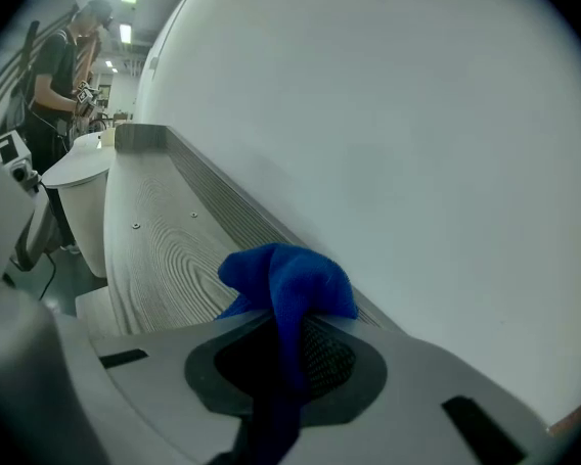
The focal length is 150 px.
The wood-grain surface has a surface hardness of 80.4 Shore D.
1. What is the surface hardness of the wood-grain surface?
80.4 Shore D
2. Tell me how far into the scene the blue cloth at pixel (293, 278) sits, measured from the camera. [mm] Digits only.
97
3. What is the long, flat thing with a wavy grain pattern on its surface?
It is a wood-grain tabletop or counter.
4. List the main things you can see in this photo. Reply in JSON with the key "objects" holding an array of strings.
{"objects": ["blue cloth", "gripper", "wood-grain surface", "white wall", "person", "ceiling lights"]}
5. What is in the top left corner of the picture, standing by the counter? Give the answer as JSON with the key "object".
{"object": "person"}
